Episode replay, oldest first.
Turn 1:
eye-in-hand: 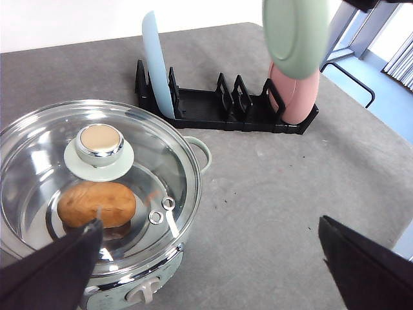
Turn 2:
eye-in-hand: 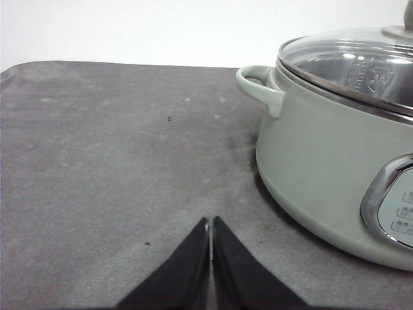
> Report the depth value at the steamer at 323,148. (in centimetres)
21.8 cm
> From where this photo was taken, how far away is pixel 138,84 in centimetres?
58.6 cm
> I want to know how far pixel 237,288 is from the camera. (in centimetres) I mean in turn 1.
44.2 cm
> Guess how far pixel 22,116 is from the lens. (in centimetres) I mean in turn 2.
44.6 cm
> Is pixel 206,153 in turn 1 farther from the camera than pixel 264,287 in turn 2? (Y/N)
Y
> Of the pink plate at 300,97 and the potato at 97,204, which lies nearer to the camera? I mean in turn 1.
the potato
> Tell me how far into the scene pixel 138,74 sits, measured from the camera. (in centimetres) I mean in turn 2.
64.0 cm
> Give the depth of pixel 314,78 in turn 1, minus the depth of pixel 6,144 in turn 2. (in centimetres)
20.4 cm
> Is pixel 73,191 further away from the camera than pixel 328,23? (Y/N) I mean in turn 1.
N
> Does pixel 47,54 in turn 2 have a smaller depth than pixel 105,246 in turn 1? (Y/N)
N
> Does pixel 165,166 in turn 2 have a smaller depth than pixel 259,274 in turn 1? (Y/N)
Y
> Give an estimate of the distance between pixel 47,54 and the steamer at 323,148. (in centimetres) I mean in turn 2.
68.6 cm
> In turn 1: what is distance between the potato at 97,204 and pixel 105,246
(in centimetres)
7.5 cm
